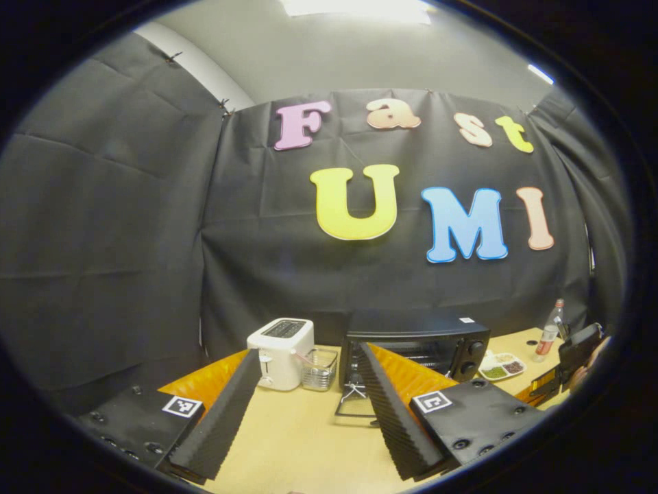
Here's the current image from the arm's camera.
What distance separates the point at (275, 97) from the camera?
I'd say 228.4 cm.
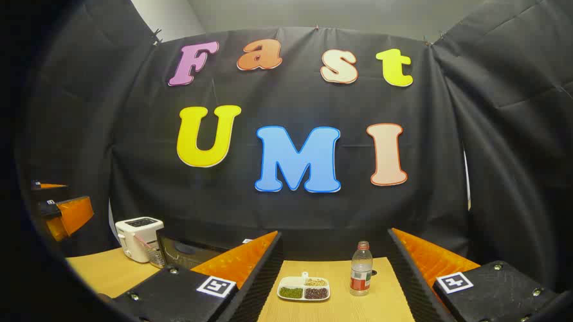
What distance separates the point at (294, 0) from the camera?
I'd say 186.0 cm.
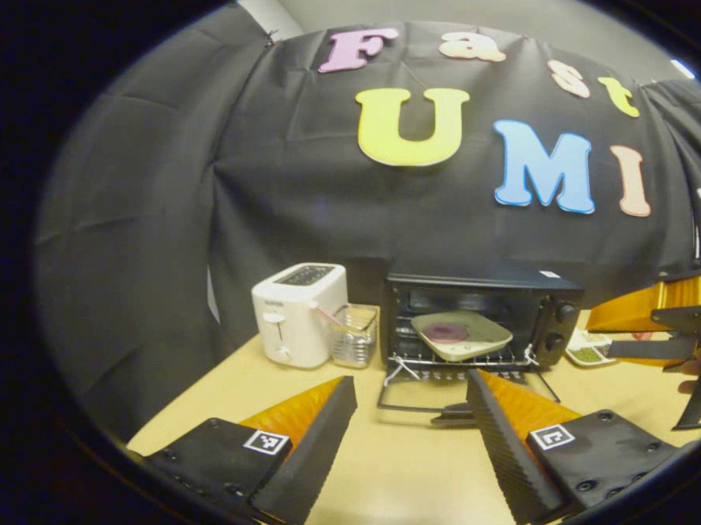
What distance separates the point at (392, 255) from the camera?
I'd say 71.0 cm.
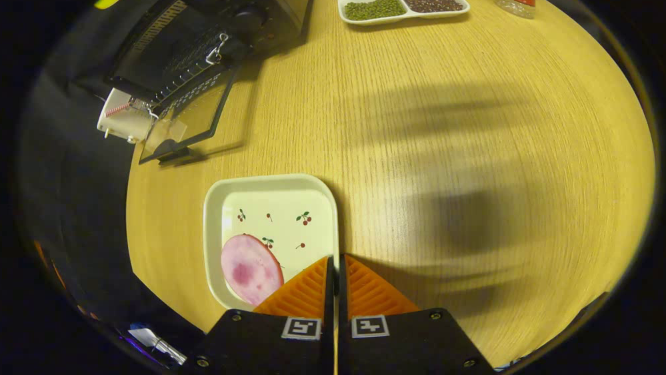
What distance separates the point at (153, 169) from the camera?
I'd say 33.0 cm.
